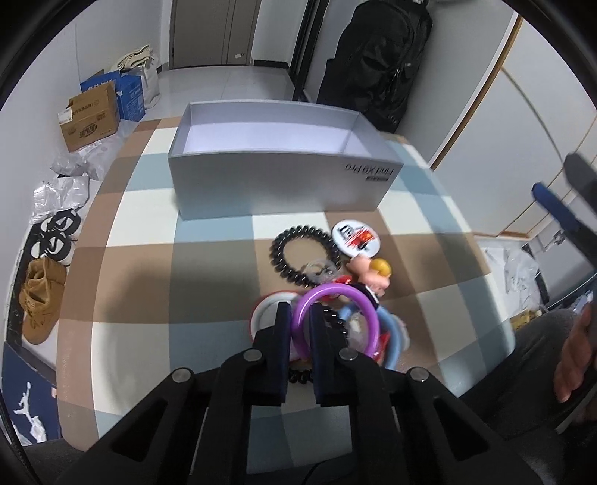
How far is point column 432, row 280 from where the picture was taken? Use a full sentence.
Judging by eye, point column 432, row 280 is 0.186 m from the camera.
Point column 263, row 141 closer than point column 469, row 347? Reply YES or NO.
NO.
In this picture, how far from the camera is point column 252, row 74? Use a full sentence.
The camera is separated from point column 252, row 74 by 1.516 m.
